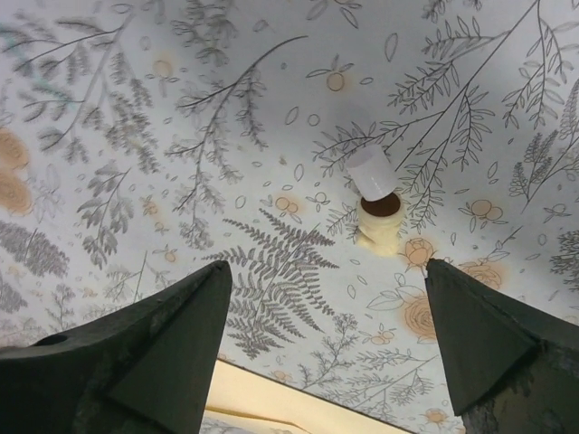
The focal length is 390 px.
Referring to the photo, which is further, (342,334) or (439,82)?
(342,334)

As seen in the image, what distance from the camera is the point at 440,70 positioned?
0.163 m

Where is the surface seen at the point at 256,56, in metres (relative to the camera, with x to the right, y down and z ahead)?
(-0.015, -0.075, 0.186)

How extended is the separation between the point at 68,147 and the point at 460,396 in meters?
0.257

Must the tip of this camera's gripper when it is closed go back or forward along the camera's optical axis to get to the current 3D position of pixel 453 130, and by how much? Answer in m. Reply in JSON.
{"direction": "forward", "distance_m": 0.027}

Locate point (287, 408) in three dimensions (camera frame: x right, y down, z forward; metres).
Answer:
(-0.001, 0.178, 0.363)

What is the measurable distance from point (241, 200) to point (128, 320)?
150 millimetres

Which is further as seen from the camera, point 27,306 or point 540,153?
point 27,306

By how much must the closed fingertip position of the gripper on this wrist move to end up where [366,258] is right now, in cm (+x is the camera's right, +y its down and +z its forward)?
(3.2, 0.5, 8.6)

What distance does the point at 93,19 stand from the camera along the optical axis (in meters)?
0.202

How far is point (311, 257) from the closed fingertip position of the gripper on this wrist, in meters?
0.099

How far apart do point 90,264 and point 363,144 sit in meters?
0.244

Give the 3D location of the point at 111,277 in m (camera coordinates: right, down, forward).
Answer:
(-0.140, 0.048, 0.325)

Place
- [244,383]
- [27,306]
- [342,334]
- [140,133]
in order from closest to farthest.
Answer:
[140,133] < [342,334] < [244,383] < [27,306]

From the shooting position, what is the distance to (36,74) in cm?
23.3

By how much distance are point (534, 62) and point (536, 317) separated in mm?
117

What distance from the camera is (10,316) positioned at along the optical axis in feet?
1.364

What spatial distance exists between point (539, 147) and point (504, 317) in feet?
0.393

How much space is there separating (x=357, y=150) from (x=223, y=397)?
296 mm

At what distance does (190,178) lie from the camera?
24.2cm

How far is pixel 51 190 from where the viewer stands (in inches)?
11.26

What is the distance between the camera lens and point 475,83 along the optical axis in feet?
0.529

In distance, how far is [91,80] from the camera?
0.732 ft

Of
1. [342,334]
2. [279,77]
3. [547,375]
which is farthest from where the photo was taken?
[342,334]

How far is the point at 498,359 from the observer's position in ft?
0.263

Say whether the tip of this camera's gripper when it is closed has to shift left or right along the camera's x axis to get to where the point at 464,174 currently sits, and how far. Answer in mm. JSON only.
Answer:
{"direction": "right", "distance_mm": 71}

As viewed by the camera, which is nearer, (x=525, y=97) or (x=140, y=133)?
(x=525, y=97)
